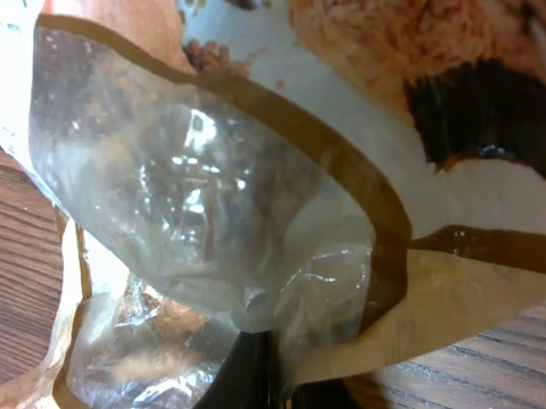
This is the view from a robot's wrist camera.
**How much farther than the spot at (419, 172) is the spot at (17, 295) from the camera?
(1) 7.4 cm
(2) 4.9 cm**
1

**Depth estimate for the spot at (372, 85), please.
(1) 4.4 cm
(2) 8.4 cm
(3) 2.3 cm**
2

**So how far away from us is the spot at (451, 194) in this picture?
(1) 5.4 cm
(2) 20.9 cm
(3) 13.3 cm
(4) 8.5 cm**
4

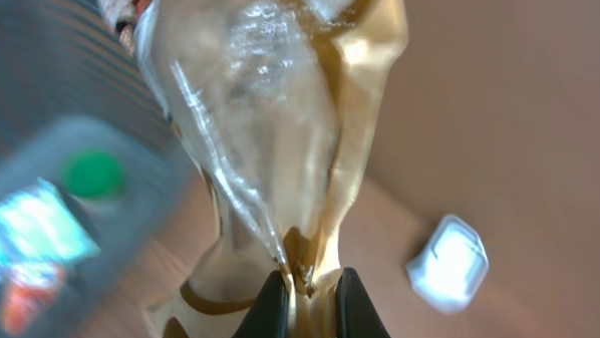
**How much farther than the spot at (179, 183) is the spot at (499, 277) from the camera?
(1) 17.4 cm
(2) 31.8 cm**
1

**Depth estimate for the spot at (443, 215), please.
(1) 147.2 cm
(2) 68.6 cm**
2

**So how far away from us is the spot at (42, 80) in this picture?
(1) 44.8 cm
(2) 22.6 cm**
1

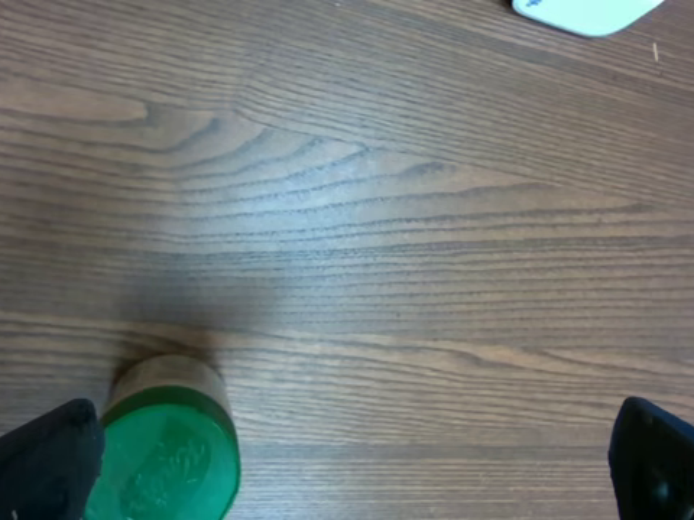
**How much farther than the spot at (156, 52) is the spot at (503, 324) from the camera?
(1) 13.0 cm
(2) 8.1 cm
(3) 21.0 cm
(4) 5.0 cm**
2

**Depth estimate for the spot at (615, 143), please.
(1) 157.0 cm
(2) 75.1 cm
(3) 328.1 cm
(4) 36.0 cm**
4

**So how far away from us is the spot at (369, 421) in this picture?
(1) 21.0 cm
(2) 31.0 cm**
2

